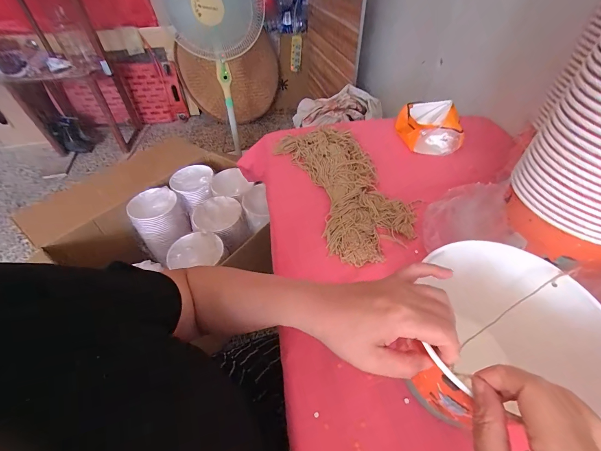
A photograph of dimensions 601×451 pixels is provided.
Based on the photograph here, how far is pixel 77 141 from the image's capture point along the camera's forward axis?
2.033 m

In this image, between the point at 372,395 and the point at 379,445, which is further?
the point at 372,395

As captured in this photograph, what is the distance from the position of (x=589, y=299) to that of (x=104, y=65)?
7.662ft

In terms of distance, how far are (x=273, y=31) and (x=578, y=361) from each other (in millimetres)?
2667

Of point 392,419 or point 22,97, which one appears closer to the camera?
point 392,419

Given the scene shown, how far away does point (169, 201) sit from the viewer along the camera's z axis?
3.410 ft

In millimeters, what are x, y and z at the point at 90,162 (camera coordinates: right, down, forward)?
(-1465, -439, 1965)

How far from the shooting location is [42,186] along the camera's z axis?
188.4 centimetres

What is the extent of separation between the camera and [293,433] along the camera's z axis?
0.303m

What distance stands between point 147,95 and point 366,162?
2.309 m

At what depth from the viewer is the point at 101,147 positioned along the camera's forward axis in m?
2.074

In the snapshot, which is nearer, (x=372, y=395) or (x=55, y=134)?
(x=372, y=395)

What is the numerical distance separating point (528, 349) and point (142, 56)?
8.204 feet

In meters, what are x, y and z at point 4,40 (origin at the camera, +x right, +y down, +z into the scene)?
(-1.968, -1.227, 1.874)

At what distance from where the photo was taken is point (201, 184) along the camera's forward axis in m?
1.058

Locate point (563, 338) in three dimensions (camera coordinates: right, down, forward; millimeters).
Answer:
(253, 108, 271)

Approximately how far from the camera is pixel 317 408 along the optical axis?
0.313 meters

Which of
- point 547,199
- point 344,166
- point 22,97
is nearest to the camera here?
point 547,199

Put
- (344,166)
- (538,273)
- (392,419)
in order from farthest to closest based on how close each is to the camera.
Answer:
1. (344,166)
2. (392,419)
3. (538,273)

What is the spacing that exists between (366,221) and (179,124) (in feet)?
7.869

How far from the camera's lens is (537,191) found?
0.343 m

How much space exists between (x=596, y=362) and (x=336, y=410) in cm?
24.5

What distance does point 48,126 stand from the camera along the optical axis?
1.954 m
